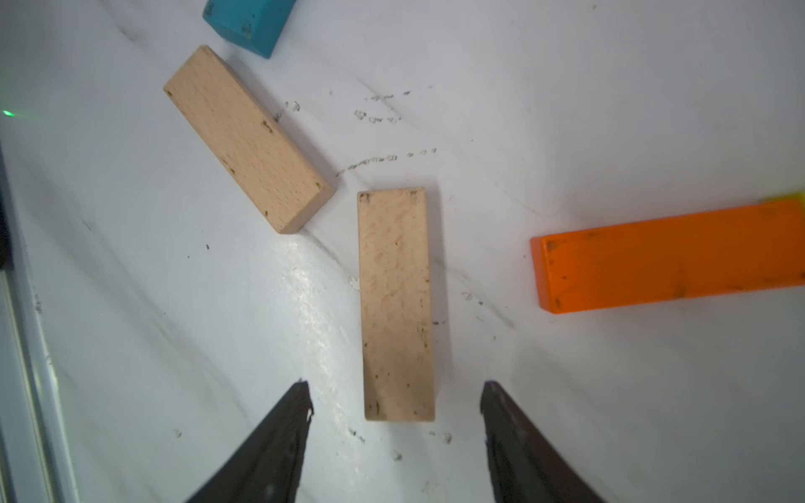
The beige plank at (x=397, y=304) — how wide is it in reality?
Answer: 2.9 centimeters.
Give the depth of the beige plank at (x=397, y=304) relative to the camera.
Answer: 11.6 centimeters.
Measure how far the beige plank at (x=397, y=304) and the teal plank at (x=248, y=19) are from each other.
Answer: 13.5 centimeters.
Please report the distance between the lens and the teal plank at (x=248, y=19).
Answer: 12.6 centimeters.
